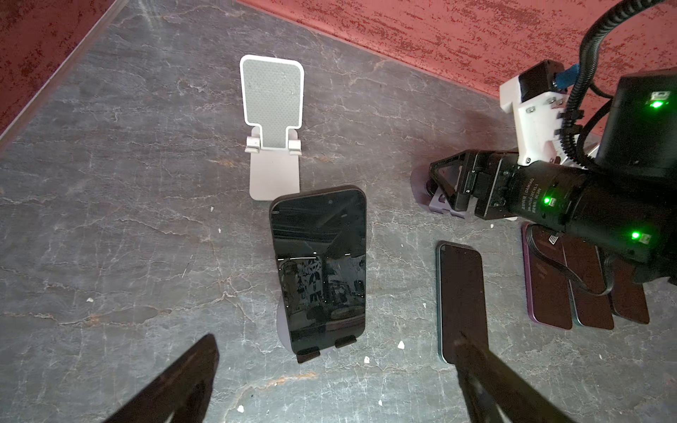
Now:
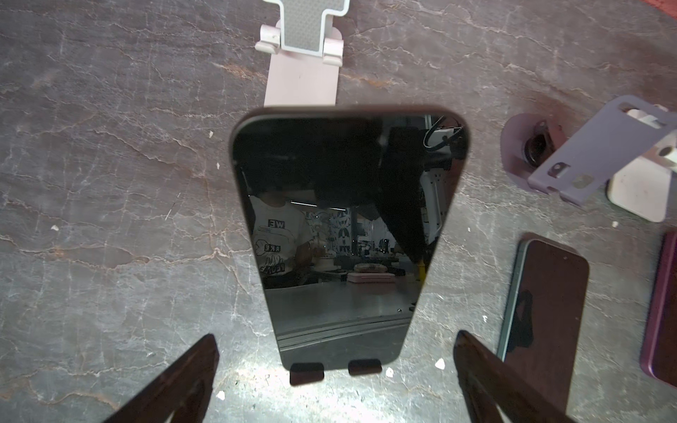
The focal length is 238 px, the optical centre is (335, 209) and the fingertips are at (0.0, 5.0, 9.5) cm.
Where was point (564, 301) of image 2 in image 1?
[471, 282]
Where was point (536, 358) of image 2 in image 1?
[463, 326]
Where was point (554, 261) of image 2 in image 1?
[459, 256]
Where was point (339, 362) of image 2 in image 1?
[328, 344]
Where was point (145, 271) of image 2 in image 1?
[169, 320]
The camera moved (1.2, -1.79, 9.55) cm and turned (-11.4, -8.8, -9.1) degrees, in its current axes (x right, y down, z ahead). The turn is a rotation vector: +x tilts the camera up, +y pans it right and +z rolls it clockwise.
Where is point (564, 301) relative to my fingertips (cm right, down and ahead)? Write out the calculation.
In image 1: (471, 282)
Lens distortion: small
Corrected for the turn = (471, 282) rotated by (11.4, 8.8, 9.1) degrees = (505, 262)
Parallax in x = 505 - 564 = -59 px
Pixels from centre = 505 - 335 = 170 px
Depth = (focal length * move right - pixels from centre * move ahead) / parallax = (238 * 1.2 - 170 * 9.55) / (-59) = (285.6 - 1623.5) / (-59) = -1337.9 / (-59) = 22.7 cm
Right of the camera ≈ 21.9 cm
Down from the camera ≈ 8.3 cm
From the fingertips = (right, down, depth) - fingertips = (21.9, 8.3, 22.7) - (0.0, 5.0, 9.5) = (21.9, 3.3, 13.2) cm
Between the fingers? no
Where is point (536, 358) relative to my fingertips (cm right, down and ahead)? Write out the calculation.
In image 1: (463, 326)
Lens distortion: small
Corrected for the turn = (463, 326) rotated by (11.4, 8.8, 9.1) degrees = (483, 301)
Parallax in y = 301 - 358 = -57 px
Pixels from centre = 301 - 209 = 92 px
Depth = (focal length * move down - pixels from centre * move ahead) / parallax = (238 * (-1.79) - 92 * 9.55) / (-57) = (-426.02 - 878.6) / (-57) = -1304.62 / (-57) = 22.9 cm
Right of the camera ≈ 19.4 cm
Down from the camera ≈ 13.6 cm
From the fingertips = (right, down, depth) - fingertips = (19.4, 13.6, 22.9) - (0.0, 5.0, 9.5) = (19.4, 8.6, 13.4) cm
Between the fingers? no
